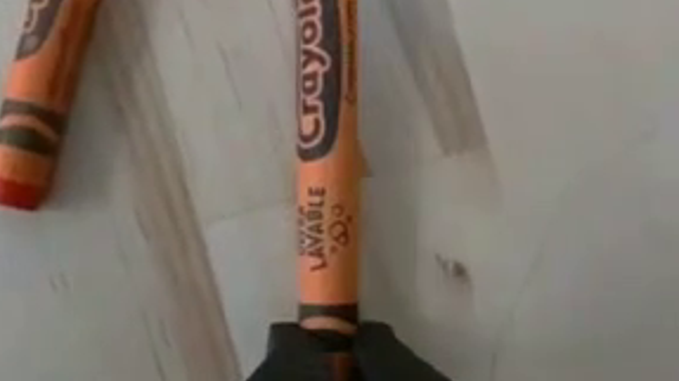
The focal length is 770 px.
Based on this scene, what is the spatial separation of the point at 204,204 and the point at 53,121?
0.024 meters

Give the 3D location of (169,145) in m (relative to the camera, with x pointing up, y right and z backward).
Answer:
(0.006, -0.025, -0.109)

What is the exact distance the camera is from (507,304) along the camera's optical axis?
0.363 feet

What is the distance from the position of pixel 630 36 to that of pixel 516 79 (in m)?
0.017

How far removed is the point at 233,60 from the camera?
0.110 m

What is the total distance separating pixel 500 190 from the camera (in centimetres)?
11.2

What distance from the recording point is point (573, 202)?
0.112 meters

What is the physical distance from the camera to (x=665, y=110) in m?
0.114

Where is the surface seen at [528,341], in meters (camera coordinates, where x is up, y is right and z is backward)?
(-0.022, 0.027, -0.111)

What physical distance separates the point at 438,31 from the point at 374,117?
0.015 meters

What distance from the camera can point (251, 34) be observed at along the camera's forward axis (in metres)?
0.111

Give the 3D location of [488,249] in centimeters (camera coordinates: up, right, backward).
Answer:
(-0.8, 2.1, -11.1)

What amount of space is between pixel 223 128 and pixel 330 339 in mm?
34

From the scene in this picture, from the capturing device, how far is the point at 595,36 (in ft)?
0.373

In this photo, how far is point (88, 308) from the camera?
0.351ft

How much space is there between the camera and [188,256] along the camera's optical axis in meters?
0.108

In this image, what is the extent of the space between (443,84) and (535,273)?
0.098ft
